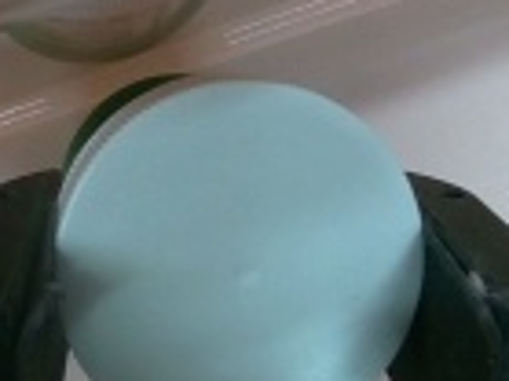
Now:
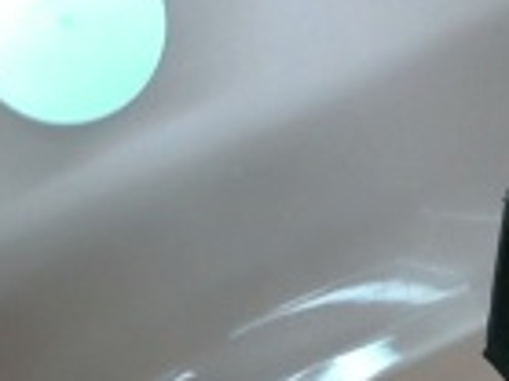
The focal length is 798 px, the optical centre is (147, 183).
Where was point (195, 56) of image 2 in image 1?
hidden
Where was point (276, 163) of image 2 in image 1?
hidden
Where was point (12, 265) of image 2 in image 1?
out of view
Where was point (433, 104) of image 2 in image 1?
out of view
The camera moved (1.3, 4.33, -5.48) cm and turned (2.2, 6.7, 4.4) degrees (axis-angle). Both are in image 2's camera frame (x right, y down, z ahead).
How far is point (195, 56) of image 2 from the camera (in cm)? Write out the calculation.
Match in image 1: hidden, so can't triangulate
Depth ≈ 21.7 cm
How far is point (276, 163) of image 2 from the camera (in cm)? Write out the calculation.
Match in image 1: hidden, so can't triangulate
Depth ≈ 22.2 cm
